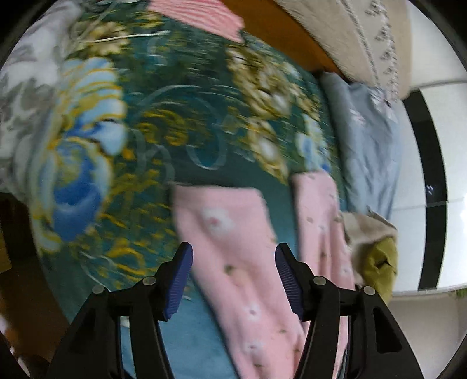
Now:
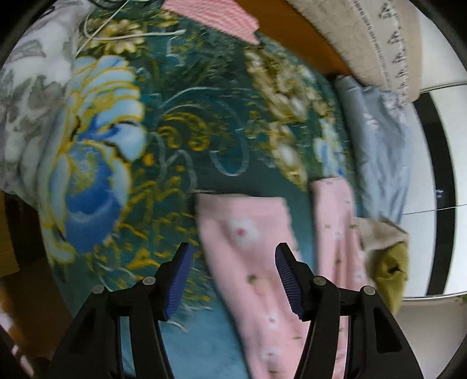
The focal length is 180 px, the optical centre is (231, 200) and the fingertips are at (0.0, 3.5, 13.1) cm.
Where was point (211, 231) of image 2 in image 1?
[187, 221]
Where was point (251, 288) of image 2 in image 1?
[229, 279]
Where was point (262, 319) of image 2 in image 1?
[242, 310]
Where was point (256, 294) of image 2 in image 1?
[235, 285]
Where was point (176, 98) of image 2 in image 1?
[156, 96]
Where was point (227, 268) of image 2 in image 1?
[202, 257]
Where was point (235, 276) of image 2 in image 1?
[210, 266]
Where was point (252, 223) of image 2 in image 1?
[226, 213]
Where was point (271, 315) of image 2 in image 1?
[252, 307]
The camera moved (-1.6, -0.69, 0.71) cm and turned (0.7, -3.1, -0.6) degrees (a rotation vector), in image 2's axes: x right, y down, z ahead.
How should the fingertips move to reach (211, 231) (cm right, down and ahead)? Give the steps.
Same point in image 1: (187, 221)
Lens distortion: too large to triangulate
Depth by eye: about 17.4 cm
Right of the camera = (x - centre x) * depth / focal length = (211 - 231) * 17.4 / 180 = -1.9 cm
Down from the camera = (y - centre y) * depth / focal length = (231 - 200) * 17.4 / 180 = 3.0 cm
Offset = (right, down, depth) - fingertips = (-1.9, 3.0, 17.4) - (0.0, 3.5, 13.1) = (-1.9, -0.5, 4.3) cm
Between the fingers? no
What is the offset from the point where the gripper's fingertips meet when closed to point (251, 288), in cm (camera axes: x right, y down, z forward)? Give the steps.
Same point in image 1: (229, 279)
Lens distortion: too large to triangulate
Depth by eye: about 18.4 cm
Right of the camera: about 2.2 cm
Down from the camera: about 9.9 cm
Offset = (right, down, depth) - fingertips = (2.2, 9.9, 18.4) - (0.0, 3.5, 13.1) = (2.2, 6.4, 5.3) cm
Between the fingers? no
